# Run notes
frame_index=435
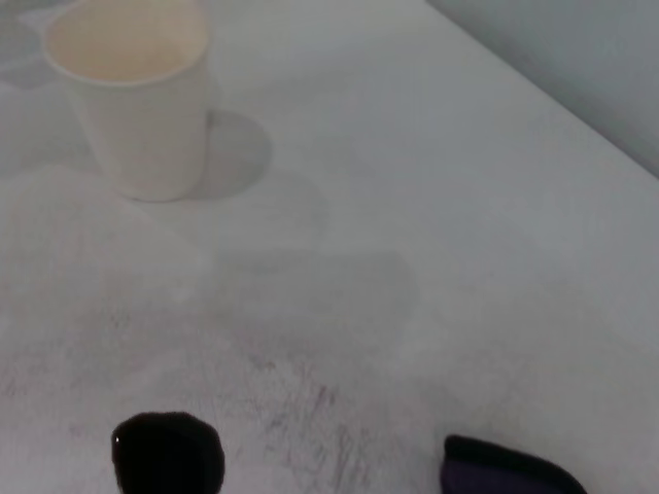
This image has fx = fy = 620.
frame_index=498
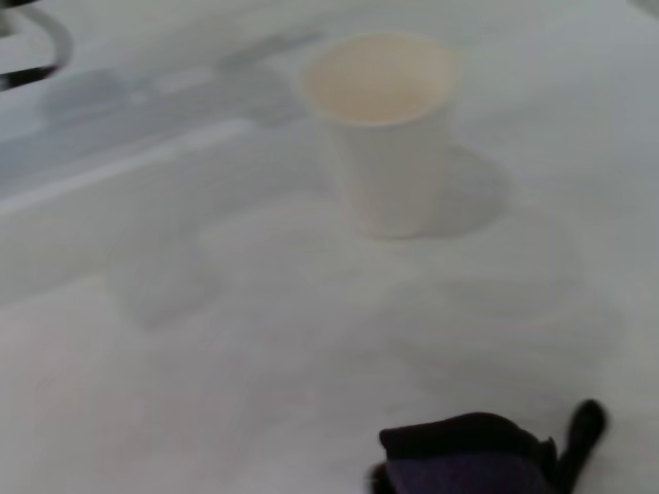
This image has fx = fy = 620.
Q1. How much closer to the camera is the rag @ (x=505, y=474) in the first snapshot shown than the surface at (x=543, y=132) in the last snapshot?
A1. 11 centimeters

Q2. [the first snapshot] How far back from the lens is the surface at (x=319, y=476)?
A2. 24 centimeters

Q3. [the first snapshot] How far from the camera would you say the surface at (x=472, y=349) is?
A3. 29 centimeters

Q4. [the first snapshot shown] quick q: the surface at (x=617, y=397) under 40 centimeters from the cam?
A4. yes

